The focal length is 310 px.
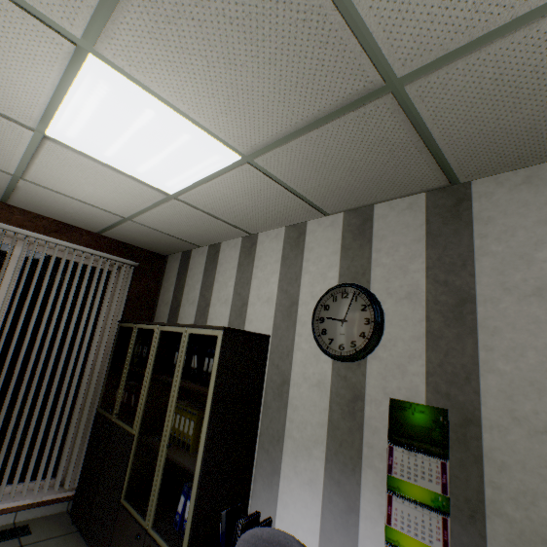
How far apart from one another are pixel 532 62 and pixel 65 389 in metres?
4.74

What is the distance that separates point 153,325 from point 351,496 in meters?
2.36

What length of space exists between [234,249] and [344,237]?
4.84ft

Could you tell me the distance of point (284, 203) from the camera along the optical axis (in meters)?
2.63

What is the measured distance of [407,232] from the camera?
2.23 meters

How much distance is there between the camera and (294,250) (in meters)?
2.96

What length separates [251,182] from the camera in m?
2.36

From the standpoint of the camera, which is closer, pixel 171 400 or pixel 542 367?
pixel 542 367

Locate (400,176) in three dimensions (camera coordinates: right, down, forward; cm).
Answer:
(84, -64, 205)

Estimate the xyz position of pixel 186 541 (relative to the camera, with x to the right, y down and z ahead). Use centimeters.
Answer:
(-59, 182, 214)

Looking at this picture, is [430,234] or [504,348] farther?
[430,234]

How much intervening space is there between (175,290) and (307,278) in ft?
7.51

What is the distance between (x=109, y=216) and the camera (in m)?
3.45

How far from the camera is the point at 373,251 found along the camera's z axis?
2380 mm

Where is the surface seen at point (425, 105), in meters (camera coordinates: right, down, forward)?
(0.73, -0.80, 1.48)

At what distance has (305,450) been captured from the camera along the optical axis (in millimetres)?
2337

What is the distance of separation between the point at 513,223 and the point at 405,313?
808 millimetres

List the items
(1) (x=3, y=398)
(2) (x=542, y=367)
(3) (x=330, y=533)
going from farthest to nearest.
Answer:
(1) (x=3, y=398) → (3) (x=330, y=533) → (2) (x=542, y=367)

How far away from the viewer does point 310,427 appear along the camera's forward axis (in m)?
2.35

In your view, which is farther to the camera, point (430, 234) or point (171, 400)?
point (171, 400)

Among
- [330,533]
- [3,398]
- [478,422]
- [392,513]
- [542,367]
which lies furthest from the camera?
[3,398]

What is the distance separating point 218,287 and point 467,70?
2.95m

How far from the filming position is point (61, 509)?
11.9ft
